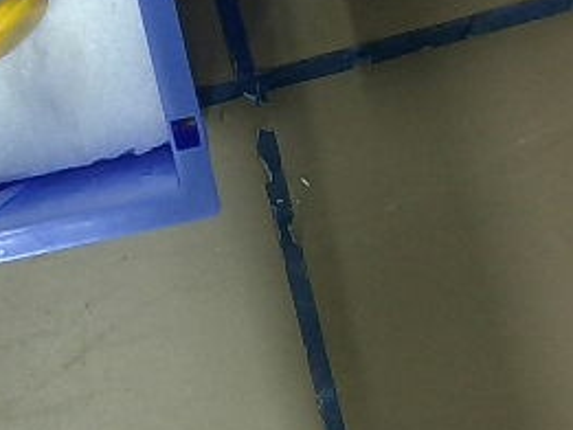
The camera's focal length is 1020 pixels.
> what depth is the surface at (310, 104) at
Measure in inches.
18.9 in
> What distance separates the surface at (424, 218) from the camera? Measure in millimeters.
492 mm
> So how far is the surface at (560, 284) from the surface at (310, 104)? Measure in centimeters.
14.8 cm
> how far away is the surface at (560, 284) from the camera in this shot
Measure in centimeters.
50.3 cm
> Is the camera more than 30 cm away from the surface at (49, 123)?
yes
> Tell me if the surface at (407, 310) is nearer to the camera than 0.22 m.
no
